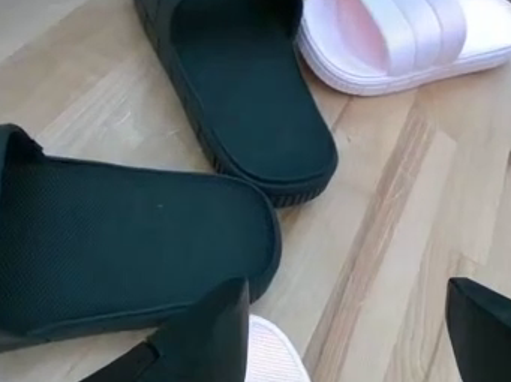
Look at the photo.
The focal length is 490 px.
Which direction, right or left, takes the gripper farther from the black slide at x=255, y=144? Right.
Moving the gripper 8.5 centimetres ahead, are its fingertips carried past the black slide? No.
